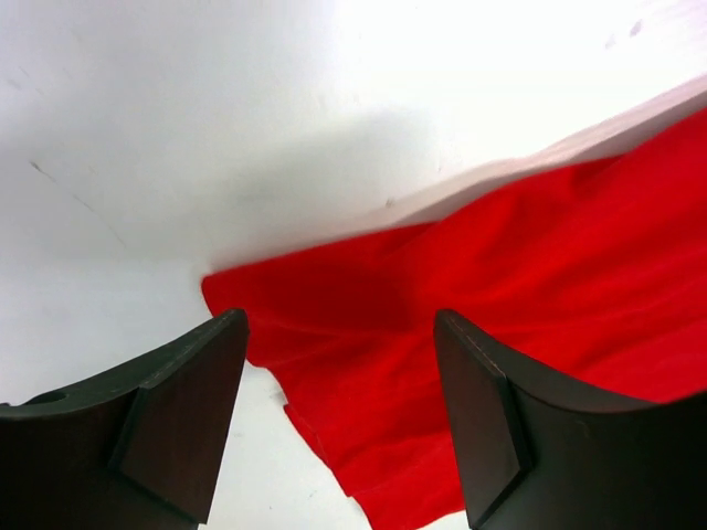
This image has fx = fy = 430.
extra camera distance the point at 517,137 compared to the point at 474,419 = 4.8 centimetres
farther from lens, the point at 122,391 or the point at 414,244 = the point at 414,244
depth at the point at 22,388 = 20.4 centimetres
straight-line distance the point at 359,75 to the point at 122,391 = 11.1 centimetres
